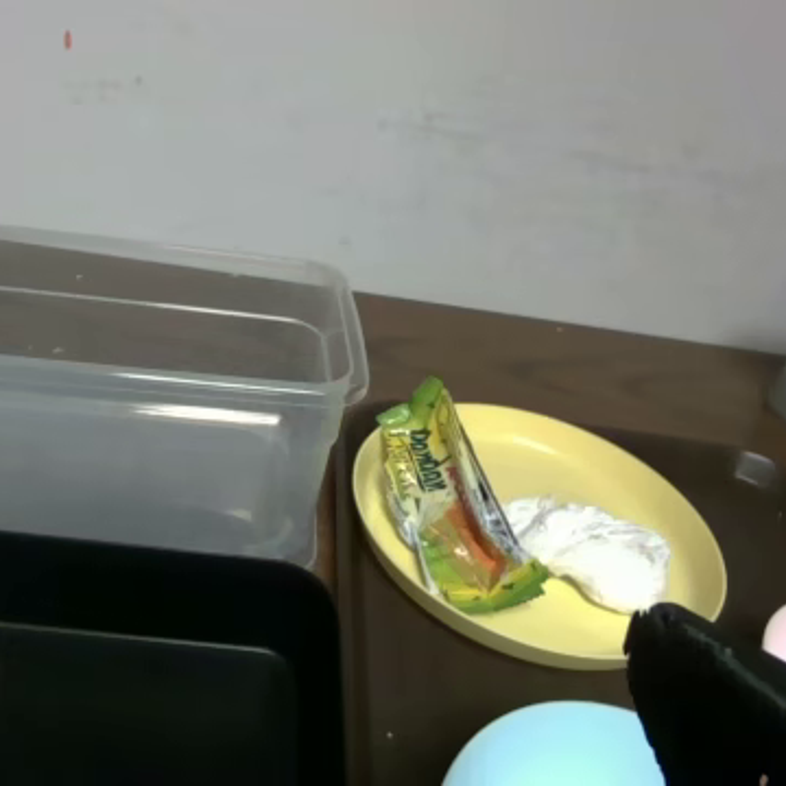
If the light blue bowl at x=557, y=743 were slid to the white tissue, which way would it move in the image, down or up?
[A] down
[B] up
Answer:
B
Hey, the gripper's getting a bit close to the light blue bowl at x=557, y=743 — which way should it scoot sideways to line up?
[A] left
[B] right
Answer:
B
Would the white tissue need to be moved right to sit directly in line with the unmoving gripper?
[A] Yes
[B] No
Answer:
B
